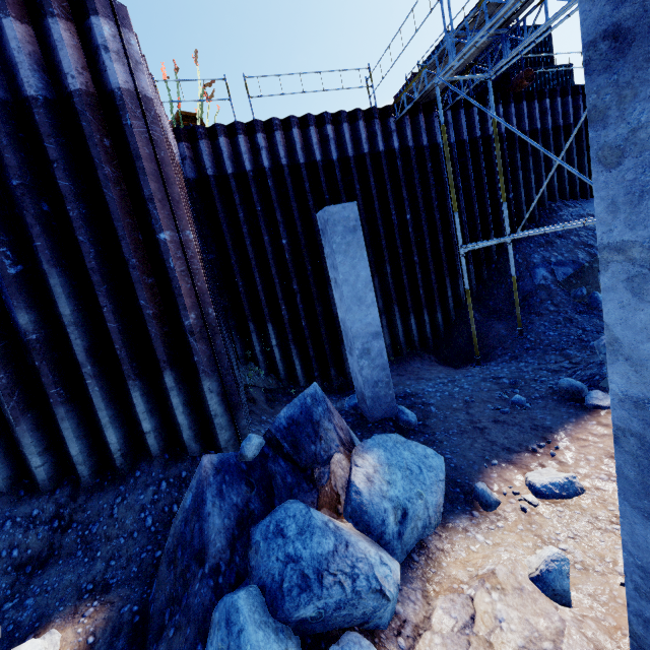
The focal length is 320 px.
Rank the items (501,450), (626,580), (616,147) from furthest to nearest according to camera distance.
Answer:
1. (501,450)
2. (626,580)
3. (616,147)

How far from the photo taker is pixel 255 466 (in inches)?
144

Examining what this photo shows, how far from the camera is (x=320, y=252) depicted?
952 cm

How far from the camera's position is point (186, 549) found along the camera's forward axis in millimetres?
3338

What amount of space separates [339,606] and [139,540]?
10.6ft

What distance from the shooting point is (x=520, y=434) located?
17.8 feet

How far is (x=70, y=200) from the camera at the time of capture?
4441 mm

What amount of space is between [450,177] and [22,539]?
10.2 meters

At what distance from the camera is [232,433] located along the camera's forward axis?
215 inches

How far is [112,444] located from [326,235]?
16.0 feet

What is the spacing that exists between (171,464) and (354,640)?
3.84 meters

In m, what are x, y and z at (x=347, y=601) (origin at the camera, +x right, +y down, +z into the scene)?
(0.18, 2.20, 2.59)

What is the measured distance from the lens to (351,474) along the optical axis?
11.9 feet

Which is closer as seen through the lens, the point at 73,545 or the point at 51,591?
the point at 51,591

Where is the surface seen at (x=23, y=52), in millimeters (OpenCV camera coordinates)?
(-3847, -3484, 4152)

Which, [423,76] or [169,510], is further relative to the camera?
[423,76]

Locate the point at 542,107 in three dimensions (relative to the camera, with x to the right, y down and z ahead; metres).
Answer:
(7.49, -7.49, 11.17)

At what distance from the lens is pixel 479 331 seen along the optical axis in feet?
33.9

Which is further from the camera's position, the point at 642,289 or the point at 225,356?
the point at 225,356

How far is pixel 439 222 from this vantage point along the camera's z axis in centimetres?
1047

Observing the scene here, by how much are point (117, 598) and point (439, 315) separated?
395 inches

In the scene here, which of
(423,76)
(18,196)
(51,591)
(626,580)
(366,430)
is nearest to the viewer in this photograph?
(626,580)

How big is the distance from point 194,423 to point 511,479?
4793 mm
